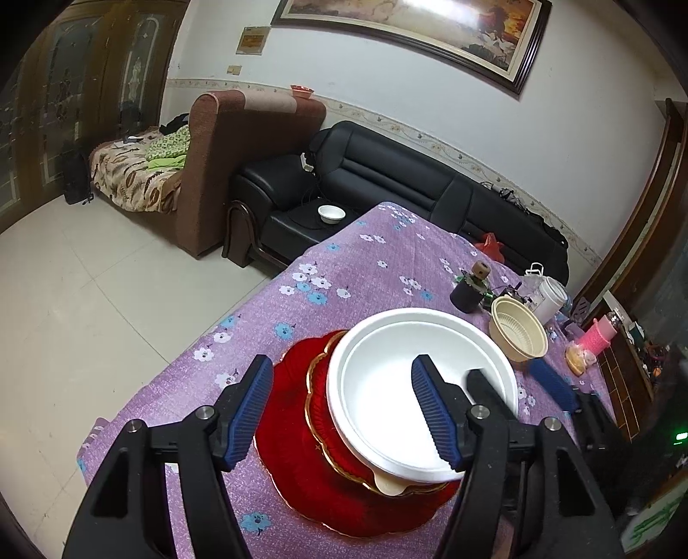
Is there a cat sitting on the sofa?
No, there isn't.
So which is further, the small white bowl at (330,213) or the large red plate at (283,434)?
small white bowl
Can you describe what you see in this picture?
I see a living room with a cloth-covered table holding a big white basin on scalloped red dishes between my gripper fingers, with a black sofa, a bed and a framed picture on the wall behind it.
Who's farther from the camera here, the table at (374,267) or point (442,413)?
table at (374,267)
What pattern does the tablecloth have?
It has white and blue flowers scattered over a purple background.
